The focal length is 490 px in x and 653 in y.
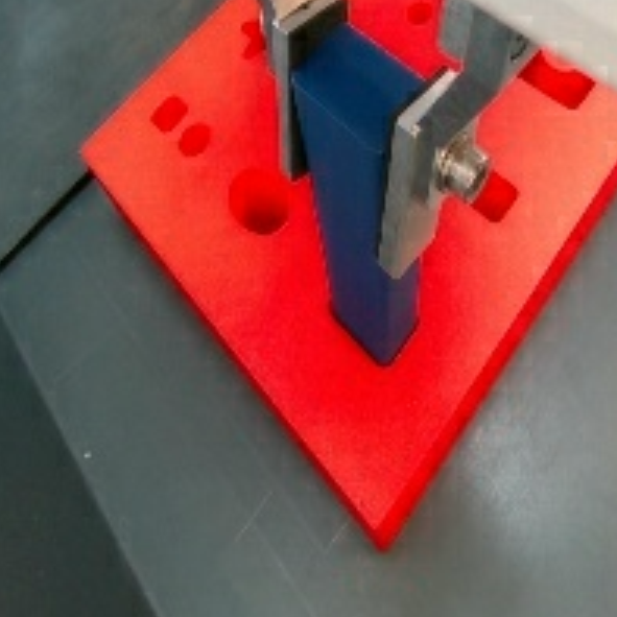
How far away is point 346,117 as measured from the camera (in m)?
0.124

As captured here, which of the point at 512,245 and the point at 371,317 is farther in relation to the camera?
the point at 512,245

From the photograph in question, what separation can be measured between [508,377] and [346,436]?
0.096 metres

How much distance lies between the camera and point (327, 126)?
130mm

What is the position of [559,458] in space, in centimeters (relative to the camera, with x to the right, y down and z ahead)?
(11.5, 5.2, 22.1)

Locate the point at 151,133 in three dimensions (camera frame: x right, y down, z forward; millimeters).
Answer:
(-87, -74, 274)

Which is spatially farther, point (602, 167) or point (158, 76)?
point (158, 76)

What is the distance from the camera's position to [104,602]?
216 mm

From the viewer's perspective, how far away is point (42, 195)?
0.327m

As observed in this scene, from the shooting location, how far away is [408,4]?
268 mm

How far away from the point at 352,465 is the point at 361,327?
4.0cm

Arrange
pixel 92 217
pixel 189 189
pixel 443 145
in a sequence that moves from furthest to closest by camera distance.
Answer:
pixel 92 217 > pixel 189 189 > pixel 443 145

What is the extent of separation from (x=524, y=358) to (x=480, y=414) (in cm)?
3.2

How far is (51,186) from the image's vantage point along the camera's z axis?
328 mm

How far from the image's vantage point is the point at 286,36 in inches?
5.03

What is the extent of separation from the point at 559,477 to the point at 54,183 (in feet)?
1.071

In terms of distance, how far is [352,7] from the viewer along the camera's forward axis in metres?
0.276

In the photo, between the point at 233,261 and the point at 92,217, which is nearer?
the point at 233,261

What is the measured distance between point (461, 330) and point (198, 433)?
14.1cm

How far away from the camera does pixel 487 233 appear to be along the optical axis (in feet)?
0.701

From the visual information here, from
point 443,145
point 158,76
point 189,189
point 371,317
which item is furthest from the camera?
point 158,76

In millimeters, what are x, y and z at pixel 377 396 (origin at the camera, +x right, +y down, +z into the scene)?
(28, 26, 197)

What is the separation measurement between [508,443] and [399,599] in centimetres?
7.4
